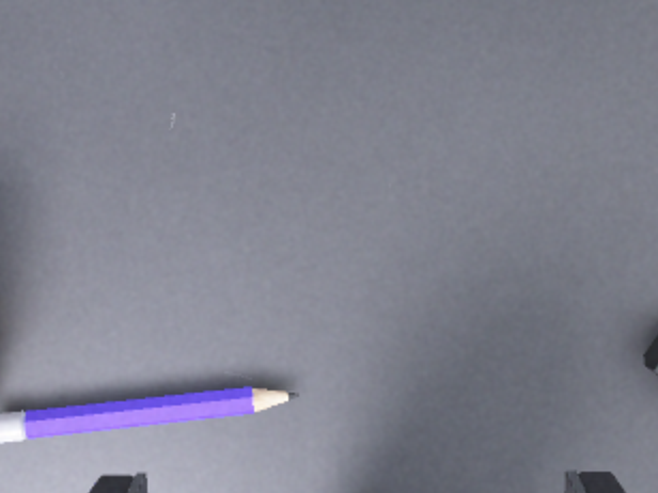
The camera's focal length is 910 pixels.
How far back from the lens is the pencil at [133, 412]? 0.276 m
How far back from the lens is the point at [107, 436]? 0.284 m
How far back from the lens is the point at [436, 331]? 0.293 m
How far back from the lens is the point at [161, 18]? 0.269 m
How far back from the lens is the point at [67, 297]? 0.276 m
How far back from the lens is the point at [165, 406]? 0.277 m
